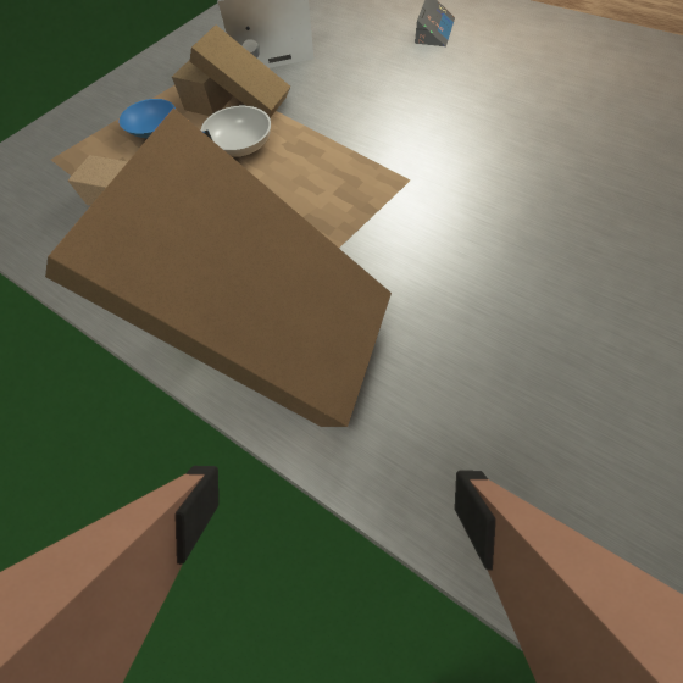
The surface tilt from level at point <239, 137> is 1°.
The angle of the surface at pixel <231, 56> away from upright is 59°.
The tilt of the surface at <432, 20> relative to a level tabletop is 32°.
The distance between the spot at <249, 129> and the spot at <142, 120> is 175 mm.
